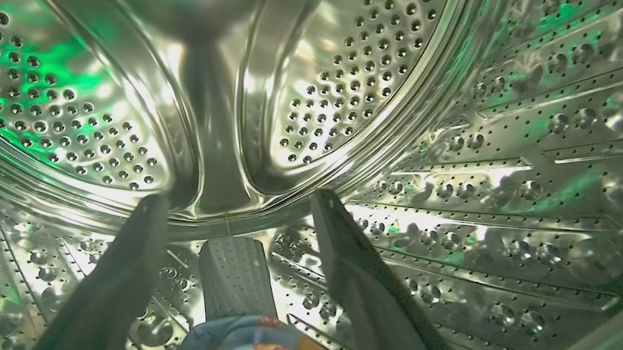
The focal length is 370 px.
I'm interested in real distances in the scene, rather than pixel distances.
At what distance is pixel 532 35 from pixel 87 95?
0.365 metres

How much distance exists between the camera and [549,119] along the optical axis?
10.97 inches

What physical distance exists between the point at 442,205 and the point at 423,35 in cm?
15.5

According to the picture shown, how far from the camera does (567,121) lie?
268 millimetres

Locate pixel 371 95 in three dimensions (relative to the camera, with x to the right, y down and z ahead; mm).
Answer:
(59, -79, 373)

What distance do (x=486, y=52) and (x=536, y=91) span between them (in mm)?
60

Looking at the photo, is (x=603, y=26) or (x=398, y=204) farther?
(x=398, y=204)

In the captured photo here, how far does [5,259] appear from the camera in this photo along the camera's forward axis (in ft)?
0.838

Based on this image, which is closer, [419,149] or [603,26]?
[603,26]

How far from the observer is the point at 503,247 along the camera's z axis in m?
0.275

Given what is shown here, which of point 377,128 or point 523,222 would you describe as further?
point 377,128

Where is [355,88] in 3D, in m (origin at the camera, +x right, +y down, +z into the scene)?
(0.042, -0.084, 0.364)

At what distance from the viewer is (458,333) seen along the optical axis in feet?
0.862

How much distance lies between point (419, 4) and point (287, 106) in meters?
0.149

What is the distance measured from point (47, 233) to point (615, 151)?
0.418 m

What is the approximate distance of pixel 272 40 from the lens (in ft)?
0.996

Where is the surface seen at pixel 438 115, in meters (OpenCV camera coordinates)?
(0.118, -0.057, 0.364)

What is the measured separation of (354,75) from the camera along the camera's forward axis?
1.161 ft

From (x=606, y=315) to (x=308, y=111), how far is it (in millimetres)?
251

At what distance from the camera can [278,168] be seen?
15.07 inches

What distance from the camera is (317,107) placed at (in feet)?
1.192
